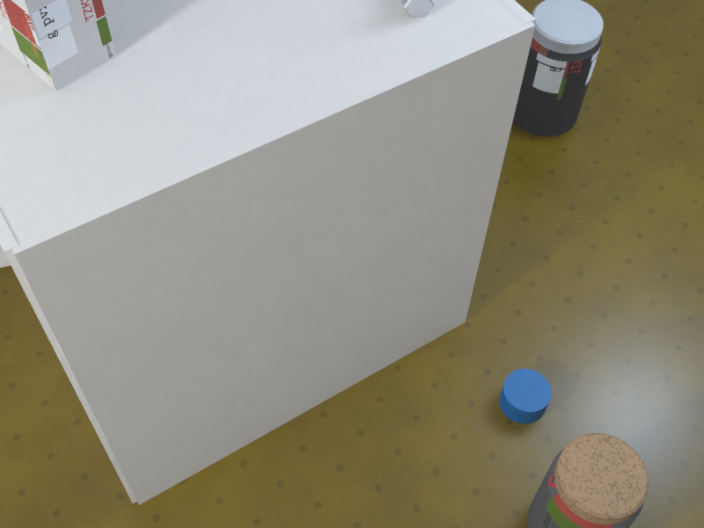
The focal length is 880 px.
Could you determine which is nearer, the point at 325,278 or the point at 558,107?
the point at 325,278

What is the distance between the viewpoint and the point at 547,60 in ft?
2.648

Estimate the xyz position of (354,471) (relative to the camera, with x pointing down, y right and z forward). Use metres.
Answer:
(0.160, 0.002, 0.681)

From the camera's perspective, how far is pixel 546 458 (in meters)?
0.690

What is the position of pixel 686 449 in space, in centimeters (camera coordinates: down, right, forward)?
(14.6, 26.4, 69.7)

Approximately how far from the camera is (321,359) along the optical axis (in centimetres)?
65.7

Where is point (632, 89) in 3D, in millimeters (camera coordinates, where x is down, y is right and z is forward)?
(-184, 295, 932)

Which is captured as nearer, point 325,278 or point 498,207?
point 325,278

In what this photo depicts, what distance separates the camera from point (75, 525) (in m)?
0.652

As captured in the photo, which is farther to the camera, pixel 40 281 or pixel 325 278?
pixel 325 278

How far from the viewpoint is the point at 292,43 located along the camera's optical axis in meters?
0.488

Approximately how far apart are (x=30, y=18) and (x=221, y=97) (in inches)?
3.90

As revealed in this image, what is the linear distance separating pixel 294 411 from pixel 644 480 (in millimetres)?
267

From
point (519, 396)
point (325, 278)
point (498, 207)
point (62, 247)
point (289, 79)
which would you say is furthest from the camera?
point (498, 207)

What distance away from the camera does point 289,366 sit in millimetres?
636

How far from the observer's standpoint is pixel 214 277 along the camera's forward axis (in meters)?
0.503

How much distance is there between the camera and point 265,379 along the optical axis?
629 millimetres

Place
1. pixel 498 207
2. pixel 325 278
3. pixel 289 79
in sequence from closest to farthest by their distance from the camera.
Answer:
pixel 289 79 < pixel 325 278 < pixel 498 207

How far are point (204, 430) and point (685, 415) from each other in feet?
1.256

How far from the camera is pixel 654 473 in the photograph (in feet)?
2.246

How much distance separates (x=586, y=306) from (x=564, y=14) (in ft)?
0.882

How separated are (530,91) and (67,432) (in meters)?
0.517

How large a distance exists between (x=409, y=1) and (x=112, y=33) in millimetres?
166
